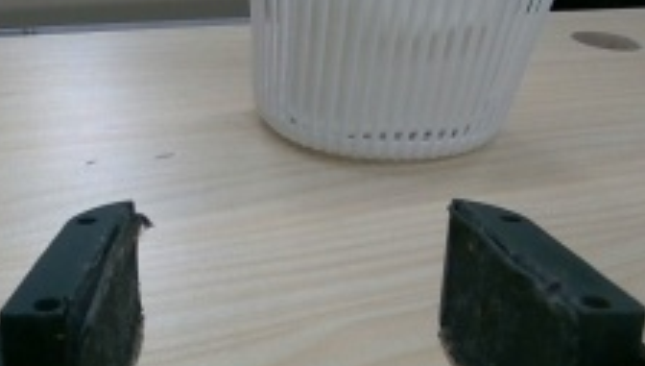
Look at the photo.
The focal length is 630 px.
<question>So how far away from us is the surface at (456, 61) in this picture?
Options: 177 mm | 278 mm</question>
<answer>278 mm</answer>
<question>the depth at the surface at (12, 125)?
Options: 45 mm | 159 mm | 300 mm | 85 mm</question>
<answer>300 mm</answer>
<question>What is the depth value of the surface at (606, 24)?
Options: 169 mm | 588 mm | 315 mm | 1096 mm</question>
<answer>588 mm</answer>
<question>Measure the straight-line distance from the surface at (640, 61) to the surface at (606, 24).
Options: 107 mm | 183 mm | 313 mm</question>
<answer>107 mm</answer>
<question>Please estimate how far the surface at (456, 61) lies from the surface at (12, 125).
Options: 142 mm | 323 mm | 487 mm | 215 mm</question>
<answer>215 mm</answer>
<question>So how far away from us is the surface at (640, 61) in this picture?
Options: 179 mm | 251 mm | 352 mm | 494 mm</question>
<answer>494 mm</answer>
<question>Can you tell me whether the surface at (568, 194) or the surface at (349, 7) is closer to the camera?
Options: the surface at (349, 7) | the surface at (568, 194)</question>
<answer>the surface at (349, 7)</answer>
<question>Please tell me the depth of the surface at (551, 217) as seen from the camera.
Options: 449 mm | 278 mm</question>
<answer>278 mm</answer>
